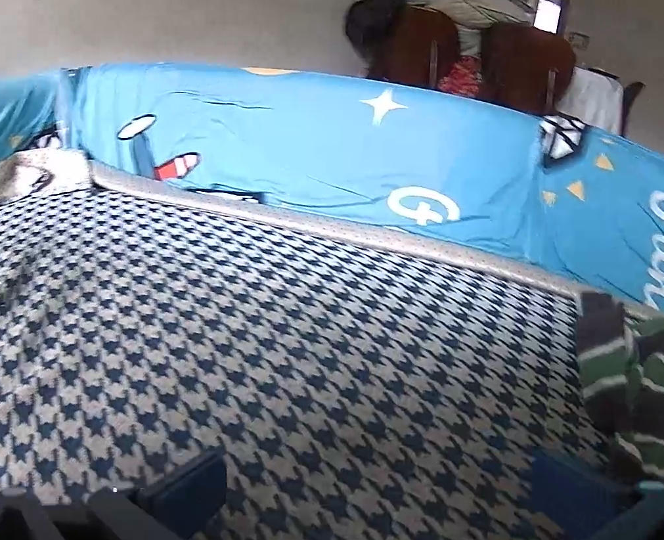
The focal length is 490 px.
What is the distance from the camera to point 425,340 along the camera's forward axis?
14.40 inches

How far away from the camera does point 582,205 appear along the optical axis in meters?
0.475

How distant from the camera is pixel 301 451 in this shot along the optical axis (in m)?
0.259

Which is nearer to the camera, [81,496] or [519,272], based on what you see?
[81,496]

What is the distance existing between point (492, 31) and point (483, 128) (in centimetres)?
134.9

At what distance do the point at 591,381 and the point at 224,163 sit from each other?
0.484 metres

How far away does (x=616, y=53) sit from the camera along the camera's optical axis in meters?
3.307

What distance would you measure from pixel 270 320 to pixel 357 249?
0.159 meters

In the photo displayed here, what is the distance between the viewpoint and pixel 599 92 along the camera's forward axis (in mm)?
1706

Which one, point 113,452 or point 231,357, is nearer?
point 113,452

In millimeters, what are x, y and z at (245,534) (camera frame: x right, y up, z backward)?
(-44, -122, -205)

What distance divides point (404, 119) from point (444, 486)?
1.341 ft

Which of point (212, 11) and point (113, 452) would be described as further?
point (212, 11)

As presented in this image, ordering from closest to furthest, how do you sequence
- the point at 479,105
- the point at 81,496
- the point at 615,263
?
the point at 81,496, the point at 615,263, the point at 479,105

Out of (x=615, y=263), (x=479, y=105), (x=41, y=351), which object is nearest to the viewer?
(x=41, y=351)

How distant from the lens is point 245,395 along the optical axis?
0.979 ft

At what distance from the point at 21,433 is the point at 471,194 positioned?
0.467 meters

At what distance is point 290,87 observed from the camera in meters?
0.573

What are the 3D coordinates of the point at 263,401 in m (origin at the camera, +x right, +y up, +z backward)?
(-0.044, -0.081, -0.296)

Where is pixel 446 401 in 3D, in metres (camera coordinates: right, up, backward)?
(0.075, -0.086, -0.307)

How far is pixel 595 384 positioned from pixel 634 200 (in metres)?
0.262

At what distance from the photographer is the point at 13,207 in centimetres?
53.6

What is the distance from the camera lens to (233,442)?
0.854 ft
